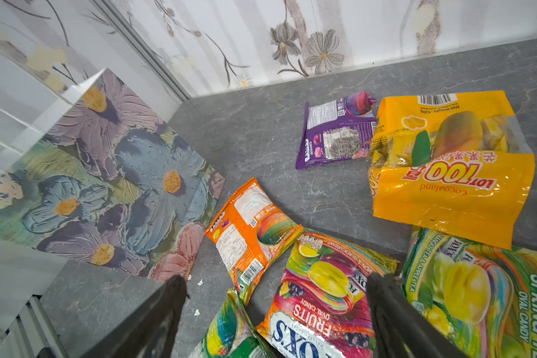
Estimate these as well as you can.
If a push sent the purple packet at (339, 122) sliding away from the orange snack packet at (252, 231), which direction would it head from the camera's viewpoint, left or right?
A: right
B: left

A

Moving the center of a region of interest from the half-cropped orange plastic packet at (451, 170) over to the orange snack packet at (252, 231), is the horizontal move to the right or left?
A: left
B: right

A

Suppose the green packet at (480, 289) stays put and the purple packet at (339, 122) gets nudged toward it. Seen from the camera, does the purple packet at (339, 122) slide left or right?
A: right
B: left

A

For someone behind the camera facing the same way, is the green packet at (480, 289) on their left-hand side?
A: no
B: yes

A

